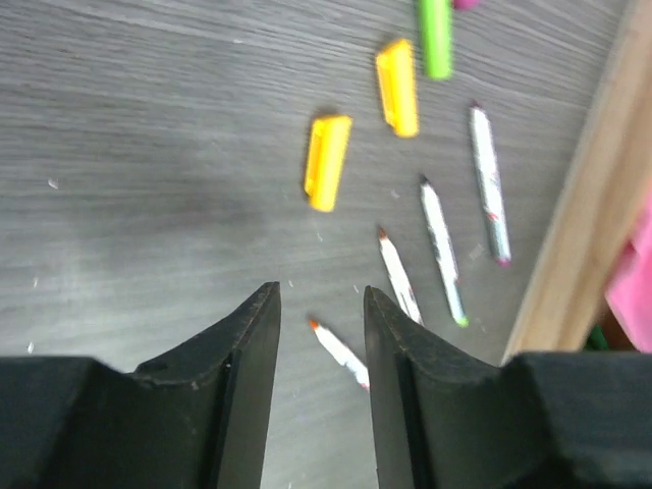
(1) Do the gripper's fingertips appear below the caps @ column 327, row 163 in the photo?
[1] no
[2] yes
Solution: [2] yes
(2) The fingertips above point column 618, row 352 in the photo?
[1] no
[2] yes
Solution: [2] yes
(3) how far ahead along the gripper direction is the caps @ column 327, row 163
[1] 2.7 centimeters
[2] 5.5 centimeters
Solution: [2] 5.5 centimeters
